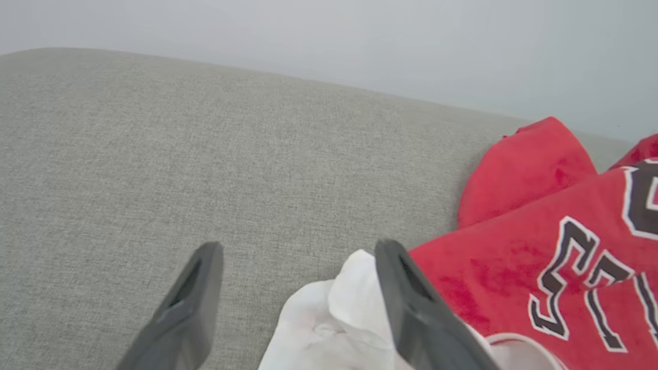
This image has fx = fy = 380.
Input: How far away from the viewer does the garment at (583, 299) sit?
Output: Looking through the camera, the garment at (583, 299) is about 8.9 inches away.
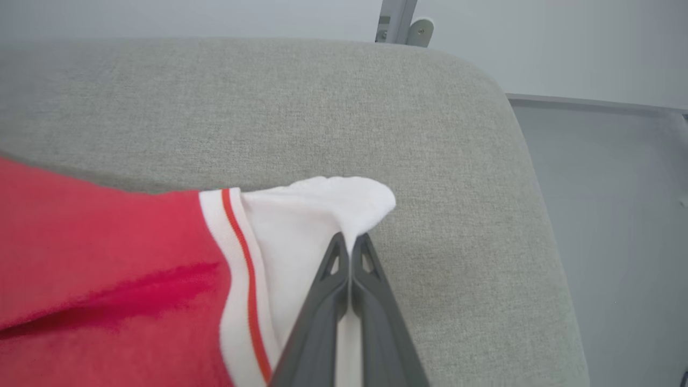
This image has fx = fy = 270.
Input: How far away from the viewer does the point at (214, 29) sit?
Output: Looking through the camera, the point at (214, 29) is about 15.2 inches away.
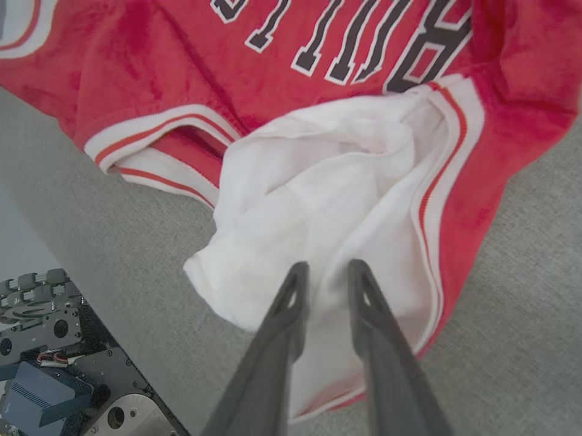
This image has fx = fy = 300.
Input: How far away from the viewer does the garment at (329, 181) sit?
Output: Looking through the camera, the garment at (329, 181) is about 4.6 inches away.
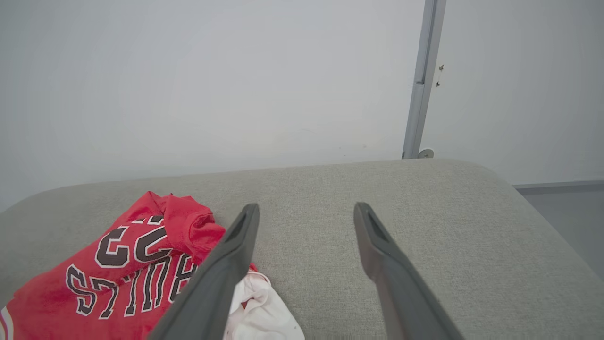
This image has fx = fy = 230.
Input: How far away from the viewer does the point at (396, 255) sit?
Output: Looking through the camera, the point at (396, 255) is about 3.2 inches away.
